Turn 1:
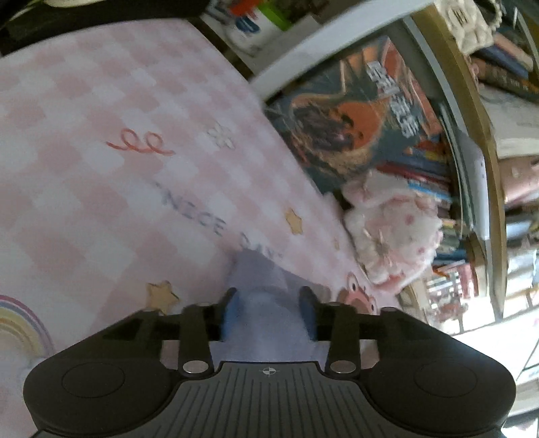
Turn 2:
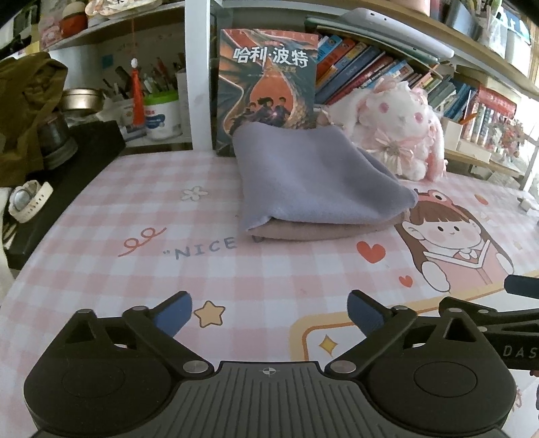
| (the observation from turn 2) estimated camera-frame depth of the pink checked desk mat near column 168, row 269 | 23 centimetres. |
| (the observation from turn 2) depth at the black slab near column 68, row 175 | 30 centimetres. |
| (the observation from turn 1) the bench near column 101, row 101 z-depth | 16 centimetres. |
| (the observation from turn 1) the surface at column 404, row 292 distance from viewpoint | 63 centimetres. |
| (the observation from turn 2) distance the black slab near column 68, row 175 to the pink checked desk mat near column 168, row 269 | 27 centimetres. |
